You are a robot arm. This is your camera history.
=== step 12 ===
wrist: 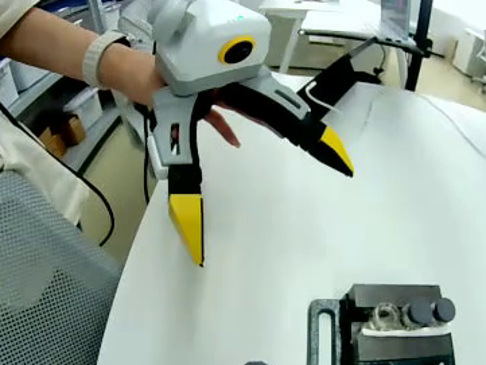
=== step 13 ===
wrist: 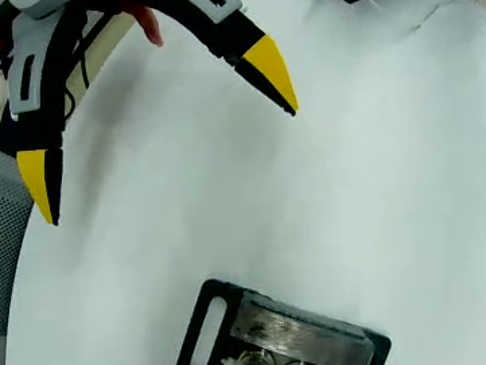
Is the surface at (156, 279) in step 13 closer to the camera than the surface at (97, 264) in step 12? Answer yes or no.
yes
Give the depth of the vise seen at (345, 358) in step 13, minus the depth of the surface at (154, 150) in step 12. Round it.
-8cm
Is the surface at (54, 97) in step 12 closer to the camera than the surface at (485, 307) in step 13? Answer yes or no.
no
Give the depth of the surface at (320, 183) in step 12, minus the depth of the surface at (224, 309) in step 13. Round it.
16cm
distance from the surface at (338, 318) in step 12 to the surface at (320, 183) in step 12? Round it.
17cm
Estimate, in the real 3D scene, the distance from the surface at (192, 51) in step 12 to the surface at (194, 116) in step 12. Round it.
6cm
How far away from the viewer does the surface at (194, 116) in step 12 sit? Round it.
21cm
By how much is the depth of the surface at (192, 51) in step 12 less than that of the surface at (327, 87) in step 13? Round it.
5cm
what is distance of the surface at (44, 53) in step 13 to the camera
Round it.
11cm
